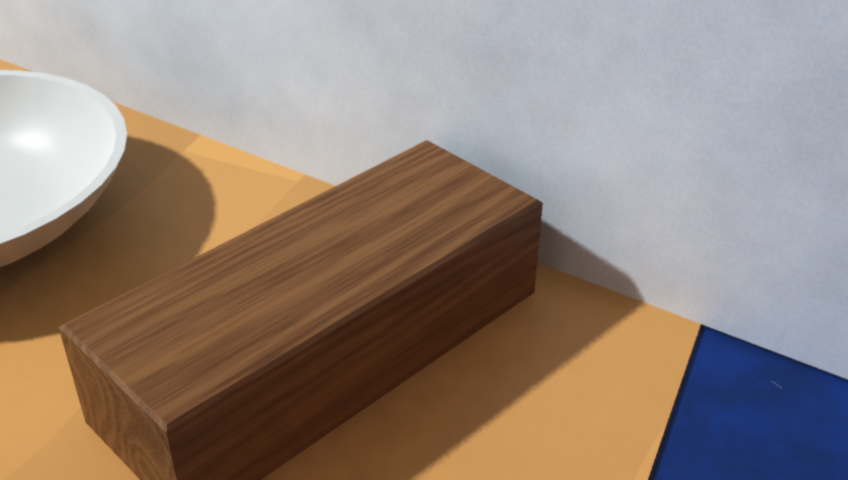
distance from camera to the block at (x=303, y=318)? Use cm.
The depth is 20.6 cm.
Work out how far pixel (x=770, y=149) is from the camera's viewpoint. Use cm.
About 21.6 cm.
What's the straight distance from pixel (x=86, y=425) over to the block at (x=303, y=318)? Use cm.
I get 5.8 cm.
Can you tell me which is farther away, pixel (x=71, y=72) or pixel (x=666, y=179)?
It's pixel (x=71, y=72).
Guess how far pixel (x=637, y=154) is from the lens. Use cm.
23.5 cm.
Depth of pixel (x=86, y=425) from the viewer? Use cm.
Roughly 22.2 cm.
What distance is there between pixel (x=637, y=154) and pixel (x=266, y=474)? Use cm.
11.0 cm
